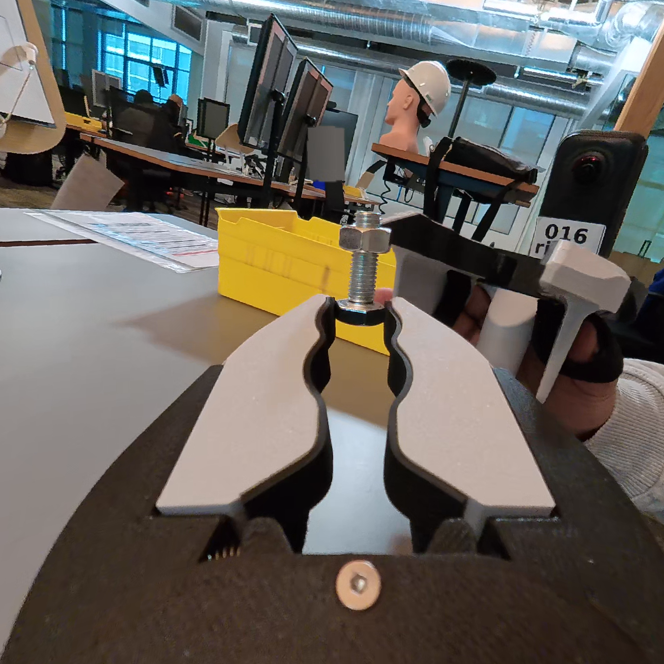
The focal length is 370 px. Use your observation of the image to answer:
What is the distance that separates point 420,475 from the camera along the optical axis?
67 millimetres

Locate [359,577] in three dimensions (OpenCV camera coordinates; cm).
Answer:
(0.4, 3.4, 5.2)

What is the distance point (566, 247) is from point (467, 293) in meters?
0.091

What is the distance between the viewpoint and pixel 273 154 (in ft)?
3.879

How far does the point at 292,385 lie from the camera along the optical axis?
0.295ft

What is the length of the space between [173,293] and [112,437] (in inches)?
10.01

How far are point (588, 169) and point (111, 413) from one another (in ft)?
1.053

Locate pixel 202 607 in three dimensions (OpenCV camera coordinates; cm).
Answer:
(-1.6, 3.5, 5.0)

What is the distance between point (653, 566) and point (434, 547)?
0.105 feet

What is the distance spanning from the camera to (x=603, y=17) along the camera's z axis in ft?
10.279

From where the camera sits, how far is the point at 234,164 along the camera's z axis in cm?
371.4

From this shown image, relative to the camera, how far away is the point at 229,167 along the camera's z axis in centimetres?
319.0

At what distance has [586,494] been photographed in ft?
0.201

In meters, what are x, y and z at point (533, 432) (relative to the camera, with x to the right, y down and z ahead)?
(0.042, 0.020, 0.073)

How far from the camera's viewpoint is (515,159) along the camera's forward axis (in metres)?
1.549

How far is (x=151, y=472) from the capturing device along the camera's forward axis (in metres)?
0.072
